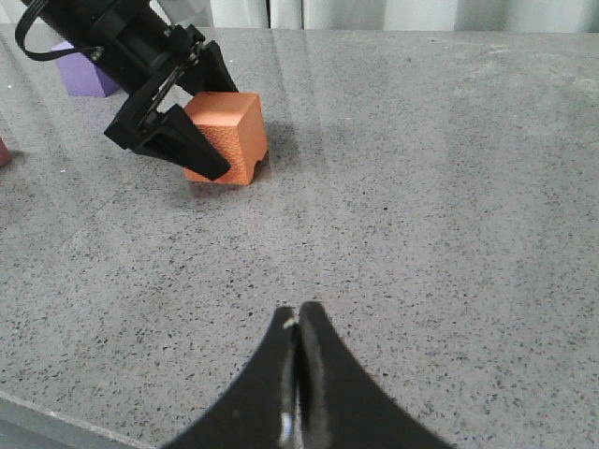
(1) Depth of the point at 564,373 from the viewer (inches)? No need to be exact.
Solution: That's 10 inches.
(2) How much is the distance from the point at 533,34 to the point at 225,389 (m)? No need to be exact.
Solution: My estimate is 0.61 metres.
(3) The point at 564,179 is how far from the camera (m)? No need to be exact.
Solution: 0.37 metres or so.
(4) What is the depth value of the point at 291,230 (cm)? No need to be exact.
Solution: Roughly 35 centimetres.
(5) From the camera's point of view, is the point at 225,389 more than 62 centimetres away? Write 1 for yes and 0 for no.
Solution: 0
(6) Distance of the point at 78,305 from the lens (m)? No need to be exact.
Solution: Estimated at 0.31 metres.
